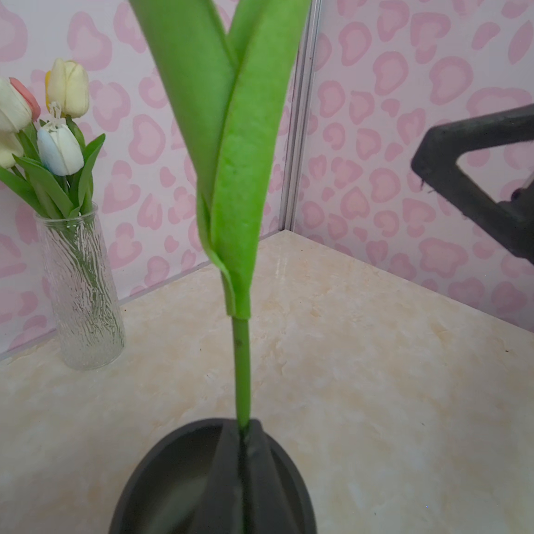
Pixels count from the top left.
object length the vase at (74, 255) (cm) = 19.5
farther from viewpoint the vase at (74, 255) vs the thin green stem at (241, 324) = vase
